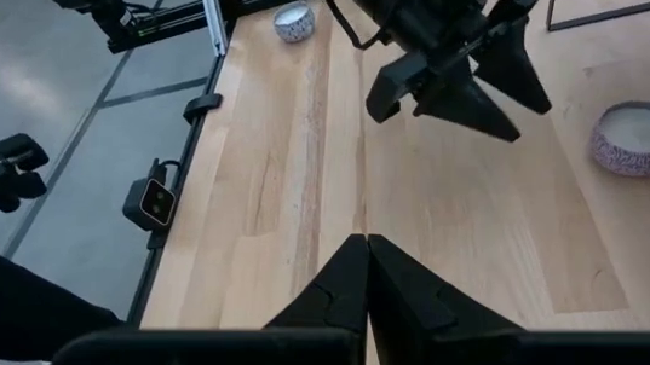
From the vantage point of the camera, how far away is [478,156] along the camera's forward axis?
0.38 metres

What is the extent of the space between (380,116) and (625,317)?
0.22 meters

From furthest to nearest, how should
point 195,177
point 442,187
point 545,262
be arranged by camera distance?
point 195,177 → point 442,187 → point 545,262

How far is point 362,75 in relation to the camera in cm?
50.9

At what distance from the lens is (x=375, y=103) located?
0.29 metres

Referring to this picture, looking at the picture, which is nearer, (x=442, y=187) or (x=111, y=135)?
(x=442, y=187)

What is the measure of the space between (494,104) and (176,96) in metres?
2.22

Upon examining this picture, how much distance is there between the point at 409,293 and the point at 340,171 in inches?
14.06

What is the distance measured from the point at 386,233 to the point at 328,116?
0.18 metres

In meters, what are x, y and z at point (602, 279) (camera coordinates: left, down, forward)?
(-0.204, 0.072, 0.286)

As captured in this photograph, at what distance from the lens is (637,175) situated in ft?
1.04

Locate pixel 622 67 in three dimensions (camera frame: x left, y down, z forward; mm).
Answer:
(-300, -116, 391)

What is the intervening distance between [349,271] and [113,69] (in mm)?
3111

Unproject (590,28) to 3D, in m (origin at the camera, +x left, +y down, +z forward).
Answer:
(-0.297, -0.173, 0.435)

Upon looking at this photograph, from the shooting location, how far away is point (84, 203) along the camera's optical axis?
6.319 ft

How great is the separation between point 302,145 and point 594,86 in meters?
0.31

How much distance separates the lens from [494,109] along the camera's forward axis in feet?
0.96

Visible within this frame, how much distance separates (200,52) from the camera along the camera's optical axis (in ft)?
8.03

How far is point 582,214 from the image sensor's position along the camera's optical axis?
31.8 cm

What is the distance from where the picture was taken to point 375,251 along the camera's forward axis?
92mm

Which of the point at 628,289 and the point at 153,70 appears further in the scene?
the point at 153,70

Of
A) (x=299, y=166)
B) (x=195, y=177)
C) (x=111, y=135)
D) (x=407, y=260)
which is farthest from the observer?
(x=111, y=135)

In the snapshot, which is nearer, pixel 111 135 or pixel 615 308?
pixel 615 308
